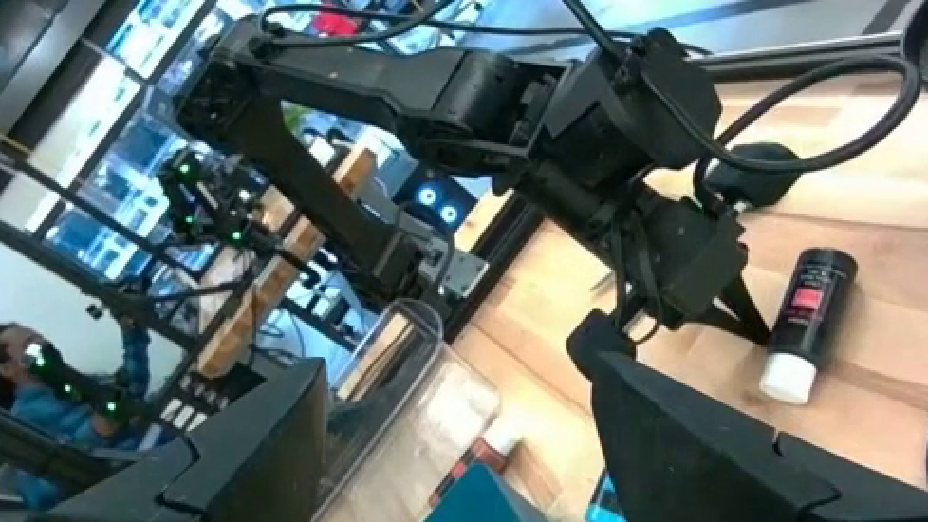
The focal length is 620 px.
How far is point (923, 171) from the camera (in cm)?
40.4
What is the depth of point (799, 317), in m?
0.380
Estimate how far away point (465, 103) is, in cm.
37.1
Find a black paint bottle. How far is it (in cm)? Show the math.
Pixel: (811, 308)
Endpoints: (782, 401), (831, 249)
Size in pixels = √((831 - 782)² + (401 - 249)²) = 160 px
Actual size ≈ 10.3 cm
Distance from the camera = focal length · actual size / size in pixels = 620 · 10.3 / 160 = 39.9 cm
